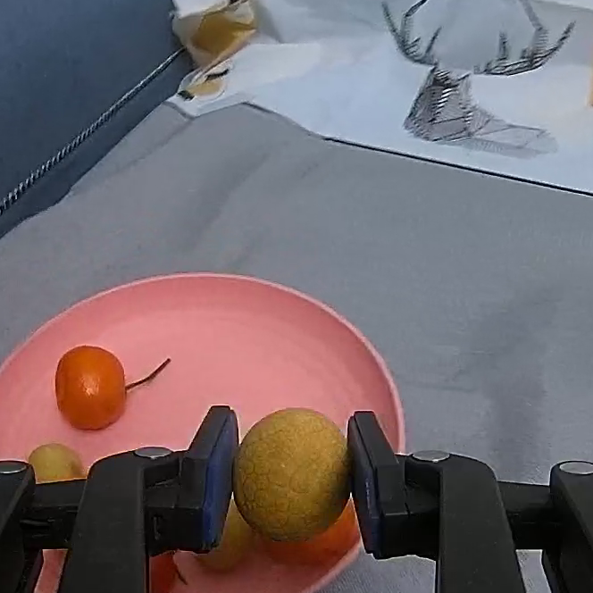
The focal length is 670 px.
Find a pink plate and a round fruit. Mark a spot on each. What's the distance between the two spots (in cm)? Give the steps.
Pink plate: pixel (253, 346), depth ≈ 34.7 cm
Round fruit: pixel (88, 373), depth ≈ 30.0 cm
Difference in the image plane ≈ 7.5 cm
Depth difference = 34.7 - 30.0 = 4.7 cm
Straight-line distance = √(difference in the image plane² + depth difference²) = √(7.5² + 4.7²) = 8.9 cm
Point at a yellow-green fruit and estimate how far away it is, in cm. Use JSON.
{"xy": [292, 458], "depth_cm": 12.3}
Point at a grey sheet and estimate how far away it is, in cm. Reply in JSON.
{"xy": [540, 325], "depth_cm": 36.3}
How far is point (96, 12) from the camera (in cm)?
48.2
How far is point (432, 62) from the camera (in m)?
0.584
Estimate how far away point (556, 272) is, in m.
0.394
